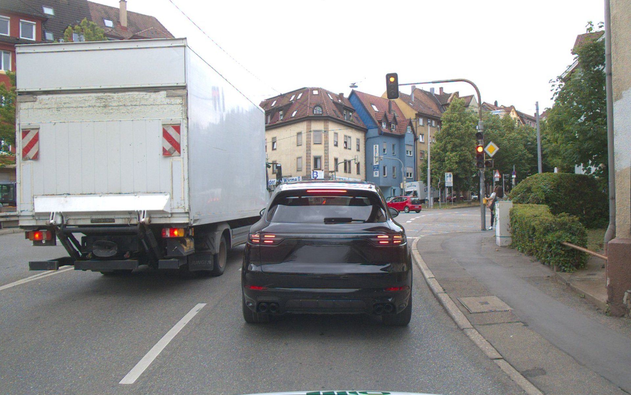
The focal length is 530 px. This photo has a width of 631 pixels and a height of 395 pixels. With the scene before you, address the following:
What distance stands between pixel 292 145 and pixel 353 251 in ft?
219

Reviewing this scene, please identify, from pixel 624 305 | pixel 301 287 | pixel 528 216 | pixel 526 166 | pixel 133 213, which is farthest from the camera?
pixel 526 166

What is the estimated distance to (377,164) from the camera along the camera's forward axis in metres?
78.1

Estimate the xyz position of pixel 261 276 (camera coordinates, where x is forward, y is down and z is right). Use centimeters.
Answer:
(564, 83, -64)

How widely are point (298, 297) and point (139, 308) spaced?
2642mm

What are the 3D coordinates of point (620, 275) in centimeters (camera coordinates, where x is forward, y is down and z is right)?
(624, 91, 353)

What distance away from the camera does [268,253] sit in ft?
18.5

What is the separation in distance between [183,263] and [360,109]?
72291 mm

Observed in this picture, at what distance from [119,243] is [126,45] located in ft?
8.57

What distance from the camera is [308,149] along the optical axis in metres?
69.0

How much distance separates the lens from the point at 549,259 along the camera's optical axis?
30.7 feet

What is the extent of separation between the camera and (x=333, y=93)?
253ft

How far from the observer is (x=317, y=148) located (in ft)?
227

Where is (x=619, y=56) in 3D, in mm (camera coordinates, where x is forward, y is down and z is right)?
(6391, -1577, 3593)

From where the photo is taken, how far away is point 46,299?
754cm

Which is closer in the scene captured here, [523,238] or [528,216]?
[528,216]

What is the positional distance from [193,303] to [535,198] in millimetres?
11438

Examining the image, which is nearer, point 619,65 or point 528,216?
point 619,65

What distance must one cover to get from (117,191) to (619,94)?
256 inches

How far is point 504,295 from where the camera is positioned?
731cm

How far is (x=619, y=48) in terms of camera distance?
6.38 metres

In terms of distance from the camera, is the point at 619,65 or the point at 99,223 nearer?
the point at 619,65

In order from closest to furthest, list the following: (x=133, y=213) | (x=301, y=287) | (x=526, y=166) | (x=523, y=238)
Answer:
(x=301, y=287) → (x=133, y=213) → (x=523, y=238) → (x=526, y=166)
